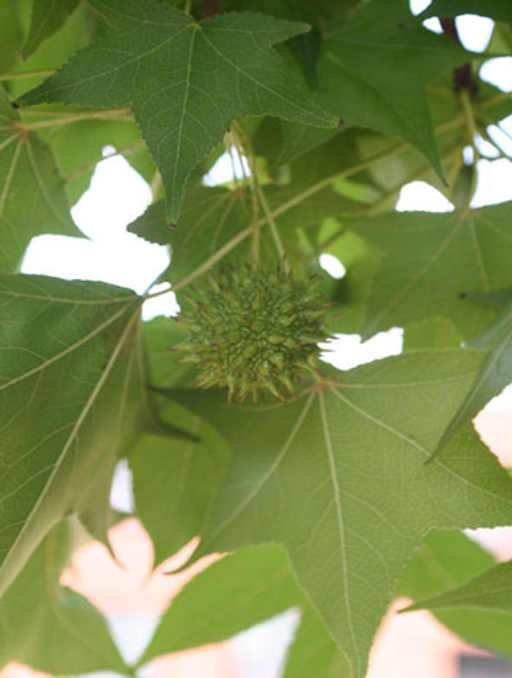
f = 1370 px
The breadth of the spiky seed pod at (253, 330) is about 3.4cm.
The estimated depth of the spiky seed pod at (253, 330) from the camera is 30.8cm.
